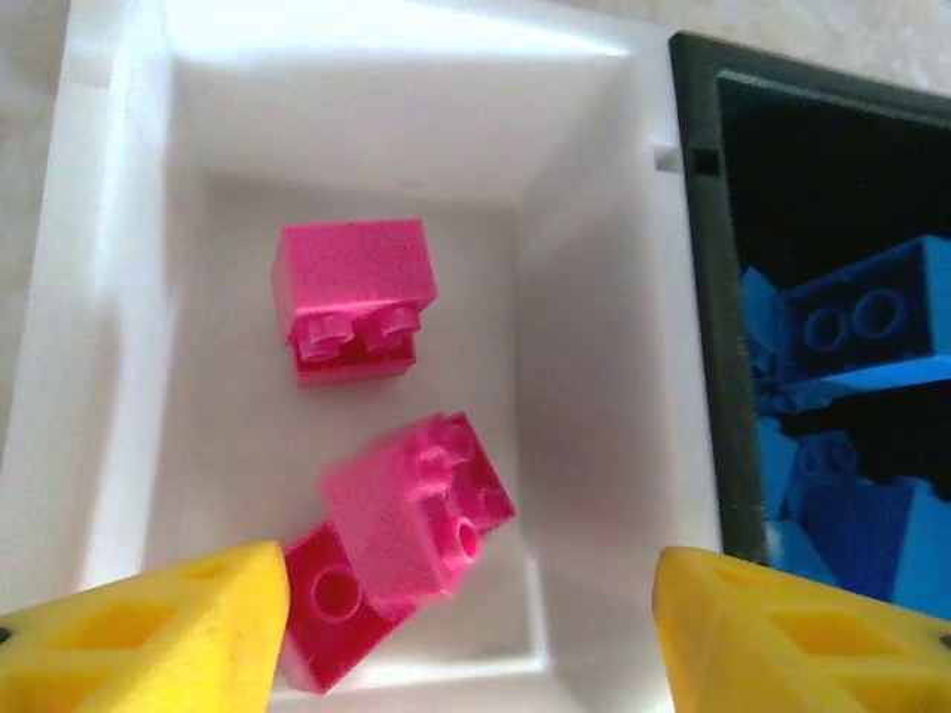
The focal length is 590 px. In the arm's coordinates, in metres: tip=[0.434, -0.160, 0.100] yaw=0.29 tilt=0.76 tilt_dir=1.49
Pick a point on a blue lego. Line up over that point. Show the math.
Blue lego: at (867, 327)
Going straight down, the gripper lands at: (416, 557)
Offset right in the picture ≈ 0.115 m
Offset up in the picture ≈ 0.057 m
Picture right, in the arm's axes = (cos(yaw), sin(yaw)) = (cos(0.29), sin(0.29)) = (0.958, 0.286)
Picture up, in the arm's axes = (-sin(yaw), cos(yaw)) = (-0.286, 0.958)
Move = offset right × picture right + offset up × picture up = 0.115 × (0.958, 0.286) + 0.057 × (-0.286, 0.958) = (0.094, 0.087) m
Goal = tip + move = (0.434, -0.160) + (0.094, 0.087) = (0.528, -0.073) m
Length of the move = √(0.094² + 0.087²) = 0.128 m
Lined up to begin with (within 0.02 m)? 0.128 ≥ 0.02, so no
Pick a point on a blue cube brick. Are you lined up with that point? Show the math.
Blue cube brick: at (923, 580)
Going straight down, the gripper lands at: (416, 557)
Offset right in the picture ≈ 0.132 m
Offset up in the picture ≈ -0.008 m
Picture right, in the arm's axes = (cos(yaw), sin(yaw)) = (cos(0.29), sin(0.29)) = (0.958, 0.286)
Picture up, in the arm's axes = (-sin(yaw), cos(yaw)) = (-0.286, 0.958)
Move = offset right × picture right + offset up × picture up = 0.132 × (0.958, 0.286) + (-0.008) × (-0.286, 0.958) = (0.129, 0.030) m
Goal = tip + move = (0.434, -0.160) + (0.129, 0.030) = (0.563, -0.130) m
Length of the move = √(0.129² + 0.030²) = 0.132 m
Lined up (within 0.02 m)? 0.132 ≥ 0.02, so no
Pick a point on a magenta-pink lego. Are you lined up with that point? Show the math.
Magenta-pink lego: at (354, 282)
Going straight down, the gripper lands at: (416, 557)
Offset right in the picture ≈ -0.019 m
Offset up in the picture ≈ 0.057 m
Picture right, in the arm's axes = (cos(yaw), sin(yaw)) = (cos(0.29), sin(0.29)) = (0.958, 0.286)
Picture up, in the arm's axes = (-sin(yaw), cos(yaw)) = (-0.286, 0.958)
Move = offset right × picture right + offset up × picture up = -0.019 × (0.958, 0.286) + 0.057 × (-0.286, 0.958) = (-0.035, 0.049) m
Goal = tip + move = (0.434, -0.160) + (-0.035, 0.049) = (0.399, -0.111) m
Length of the move = √((-0.035)² + 0.049²) = 0.060 m
Lined up (within 0.02 m)? 0.060 ≥ 0.02, so no
